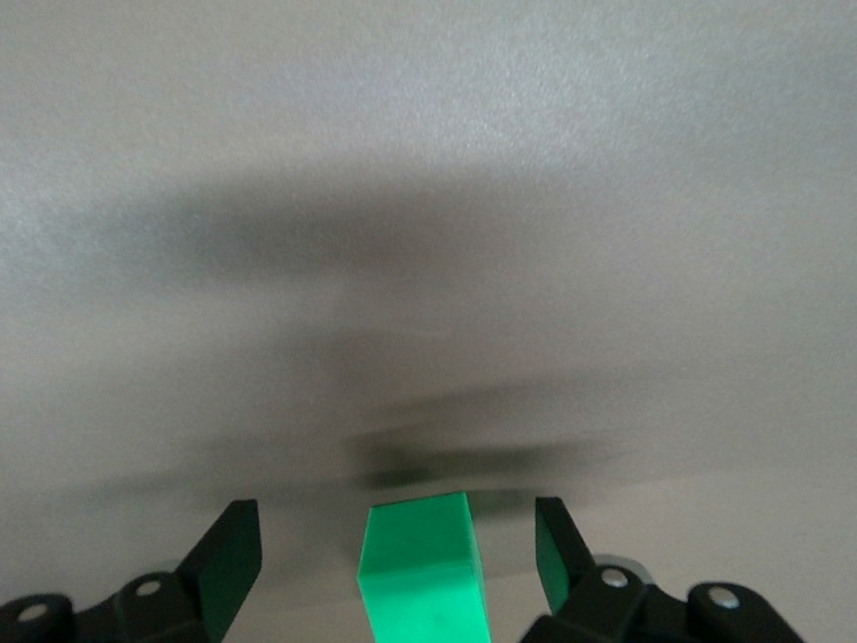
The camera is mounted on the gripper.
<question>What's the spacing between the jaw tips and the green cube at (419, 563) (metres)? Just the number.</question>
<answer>0.02</answer>
